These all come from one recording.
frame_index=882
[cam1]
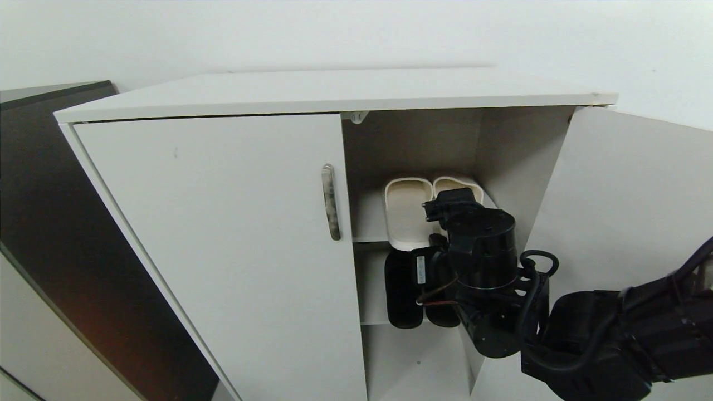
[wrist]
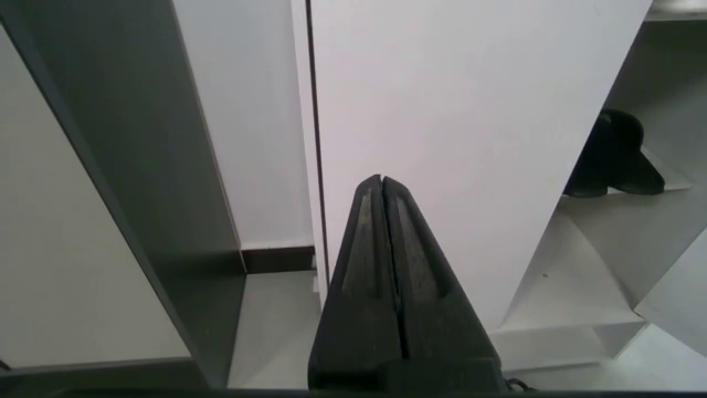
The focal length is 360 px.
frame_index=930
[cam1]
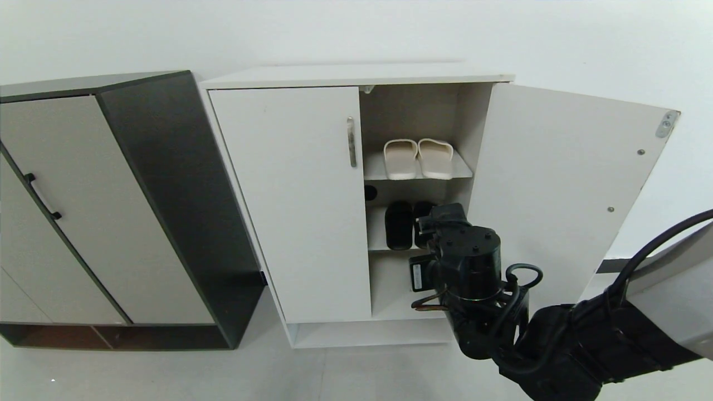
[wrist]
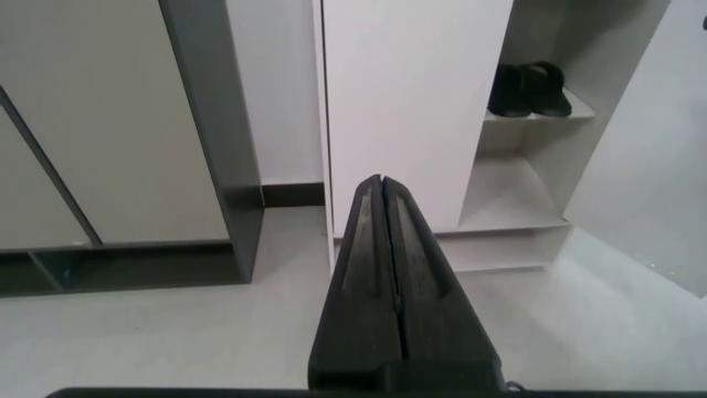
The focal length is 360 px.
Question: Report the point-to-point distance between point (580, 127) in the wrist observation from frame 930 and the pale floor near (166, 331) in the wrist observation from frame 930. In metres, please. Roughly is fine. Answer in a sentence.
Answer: The real-world distance between point (580, 127) in the wrist observation from frame 930 and the pale floor near (166, 331) in the wrist observation from frame 930 is approximately 0.89 m.

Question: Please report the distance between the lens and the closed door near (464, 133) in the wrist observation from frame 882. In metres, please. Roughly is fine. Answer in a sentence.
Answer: Along the camera's viewing axis, the closed door near (464, 133) in the wrist observation from frame 882 is 0.31 m out.

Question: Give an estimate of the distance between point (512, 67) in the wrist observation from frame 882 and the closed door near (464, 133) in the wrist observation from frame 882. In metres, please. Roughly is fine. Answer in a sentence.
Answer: As the crow flies, point (512, 67) in the wrist observation from frame 882 to the closed door near (464, 133) in the wrist observation from frame 882 is 0.06 m.

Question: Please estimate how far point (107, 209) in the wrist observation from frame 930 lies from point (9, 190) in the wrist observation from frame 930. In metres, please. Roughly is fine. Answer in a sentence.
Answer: Point (9, 190) in the wrist observation from frame 930 lies at a distance from point (107, 209) in the wrist observation from frame 930 of about 0.14 m.

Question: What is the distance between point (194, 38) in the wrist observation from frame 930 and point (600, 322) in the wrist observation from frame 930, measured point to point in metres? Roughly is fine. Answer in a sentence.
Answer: In the real scene, point (194, 38) in the wrist observation from frame 930 and point (600, 322) in the wrist observation from frame 930 are separated by 0.90 m, point to point.

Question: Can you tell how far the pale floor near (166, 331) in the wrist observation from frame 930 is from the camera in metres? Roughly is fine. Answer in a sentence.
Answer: In camera coordinates, the pale floor near (166, 331) in the wrist observation from frame 930 has a depth of 0.69 m.

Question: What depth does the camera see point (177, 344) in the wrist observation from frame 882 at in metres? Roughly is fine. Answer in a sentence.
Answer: The distance from the camera to point (177, 344) in the wrist observation from frame 882 is 0.48 m.

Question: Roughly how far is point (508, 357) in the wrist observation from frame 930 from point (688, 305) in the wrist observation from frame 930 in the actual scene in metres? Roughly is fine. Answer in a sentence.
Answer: The distance of point (508, 357) in the wrist observation from frame 930 from point (688, 305) in the wrist observation from frame 930 is about 0.43 m.

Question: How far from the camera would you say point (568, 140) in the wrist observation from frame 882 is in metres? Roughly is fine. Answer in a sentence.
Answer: The camera depth at point (568, 140) in the wrist observation from frame 882 is 0.33 m.

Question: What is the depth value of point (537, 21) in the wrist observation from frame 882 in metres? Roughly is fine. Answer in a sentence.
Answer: Point (537, 21) in the wrist observation from frame 882 appears at a camera distance of 0.26 m.

